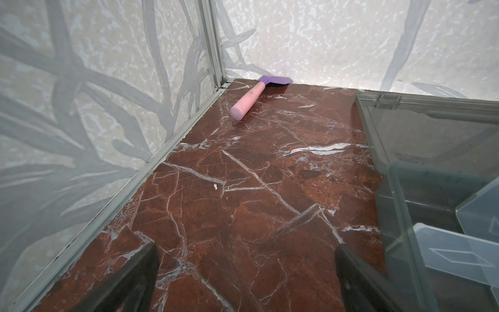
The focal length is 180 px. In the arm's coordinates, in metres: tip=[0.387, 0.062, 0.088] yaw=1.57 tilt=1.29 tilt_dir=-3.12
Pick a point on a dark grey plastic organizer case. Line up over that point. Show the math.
Dark grey plastic organizer case: at (442, 132)
Spot straight below the gripper: (255, 292)
Error right in the picture ≈ 0.281 m
Error up in the picture ≈ 0.170 m
Picture right, in the arm's axes = (cos(yaw), sin(yaw)) = (cos(1.57), sin(1.57)) = (0.001, 1.000)
Picture up, in the arm's axes = (-sin(yaw), cos(yaw)) = (-1.000, 0.001)
Move = error right × picture right + error up × picture up = 0.281 × (0.001, 1.000) + 0.170 × (-1.000, 0.001) = (-0.170, 0.281) m
Target = tip + move = (0.387, 0.062) + (-0.170, 0.281) = (0.217, 0.343) m
Distance to move = √((-0.170)² + 0.281²) = 0.328 m
Lined up to begin with (within 0.02 m)? 0.328 ≥ 0.02, so no
